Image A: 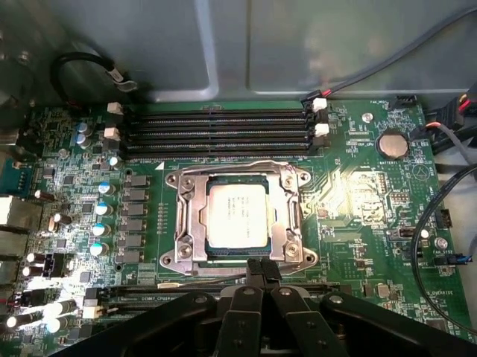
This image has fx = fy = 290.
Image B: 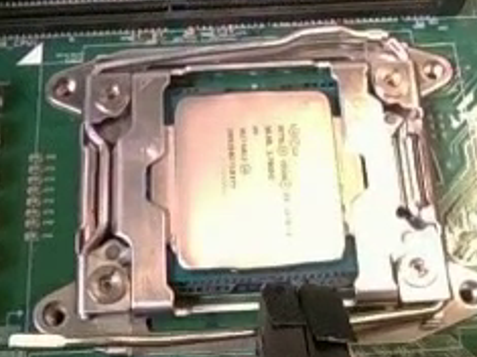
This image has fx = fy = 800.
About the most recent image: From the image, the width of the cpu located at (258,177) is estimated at 4cm.
